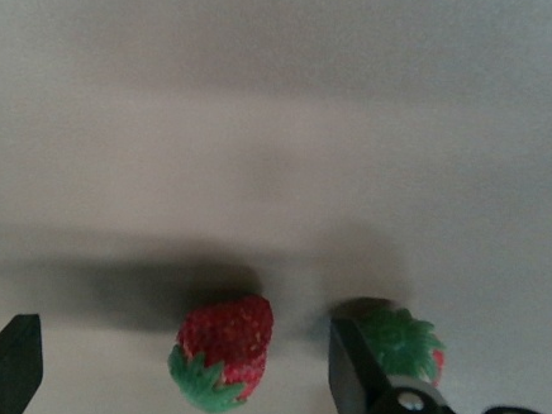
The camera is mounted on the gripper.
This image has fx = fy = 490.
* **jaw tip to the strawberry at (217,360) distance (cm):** 1.7
